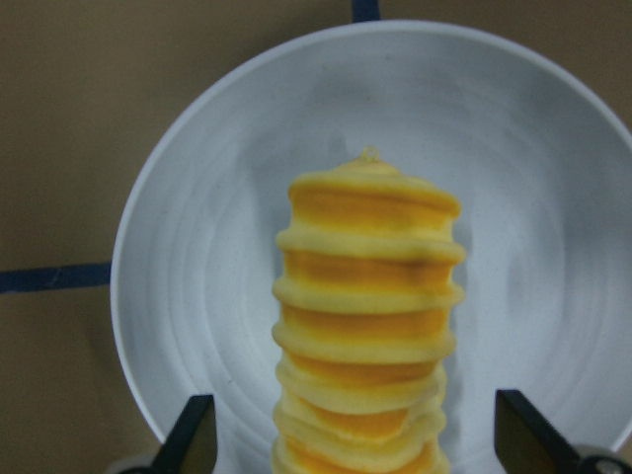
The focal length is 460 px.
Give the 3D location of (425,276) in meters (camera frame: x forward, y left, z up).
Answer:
(0.143, -0.033, -0.012)

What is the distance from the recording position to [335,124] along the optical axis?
0.574 ft

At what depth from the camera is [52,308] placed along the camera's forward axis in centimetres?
20.0

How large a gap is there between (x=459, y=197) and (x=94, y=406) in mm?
186

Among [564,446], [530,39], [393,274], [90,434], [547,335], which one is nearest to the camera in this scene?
[564,446]

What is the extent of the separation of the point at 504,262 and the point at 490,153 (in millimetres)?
44

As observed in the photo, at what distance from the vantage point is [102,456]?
217 mm

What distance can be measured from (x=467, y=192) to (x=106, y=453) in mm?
202

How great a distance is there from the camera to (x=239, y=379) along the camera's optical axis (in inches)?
7.97

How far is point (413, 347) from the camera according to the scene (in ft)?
0.467

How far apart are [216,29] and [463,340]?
15.7cm

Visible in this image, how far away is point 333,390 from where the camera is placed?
5.62 inches

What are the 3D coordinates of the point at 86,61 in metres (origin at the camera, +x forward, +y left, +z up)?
(0.175, 0.089, 0.067)

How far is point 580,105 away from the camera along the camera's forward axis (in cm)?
14.7

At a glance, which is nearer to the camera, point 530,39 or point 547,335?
point 530,39

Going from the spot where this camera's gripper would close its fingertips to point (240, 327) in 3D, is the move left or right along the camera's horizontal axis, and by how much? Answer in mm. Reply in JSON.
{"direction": "left", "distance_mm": 45}

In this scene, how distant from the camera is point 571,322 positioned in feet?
0.619

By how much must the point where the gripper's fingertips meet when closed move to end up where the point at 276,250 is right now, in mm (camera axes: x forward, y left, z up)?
(27, 29, 52)

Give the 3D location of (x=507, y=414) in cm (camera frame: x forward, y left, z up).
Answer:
(13.5, -5.6, -5.2)

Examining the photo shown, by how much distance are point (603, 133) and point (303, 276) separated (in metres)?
0.109

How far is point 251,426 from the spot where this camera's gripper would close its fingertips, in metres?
0.067

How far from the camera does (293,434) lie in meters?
0.153

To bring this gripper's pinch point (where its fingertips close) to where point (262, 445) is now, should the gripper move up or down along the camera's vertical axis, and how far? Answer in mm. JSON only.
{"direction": "down", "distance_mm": 34}

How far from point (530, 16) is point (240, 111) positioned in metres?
0.109

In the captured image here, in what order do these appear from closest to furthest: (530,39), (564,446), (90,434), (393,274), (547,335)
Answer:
1. (564,446)
2. (393,274)
3. (530,39)
4. (547,335)
5. (90,434)

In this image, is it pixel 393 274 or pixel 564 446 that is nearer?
pixel 564 446

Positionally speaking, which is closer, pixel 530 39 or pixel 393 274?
pixel 393 274
